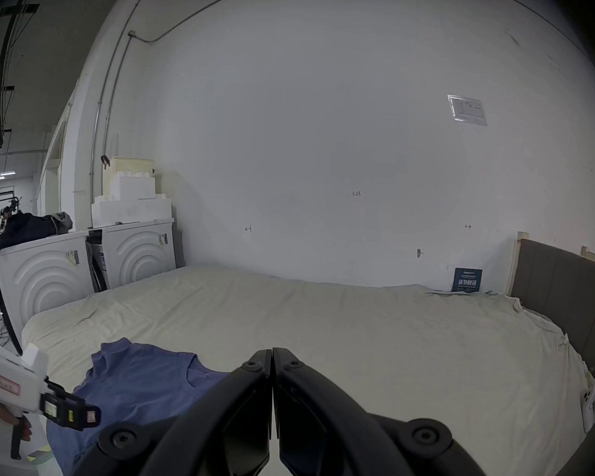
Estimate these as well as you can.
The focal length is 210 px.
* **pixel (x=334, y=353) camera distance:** 491 mm
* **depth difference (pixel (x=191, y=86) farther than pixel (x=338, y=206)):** 233 mm
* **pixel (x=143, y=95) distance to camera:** 1567 mm
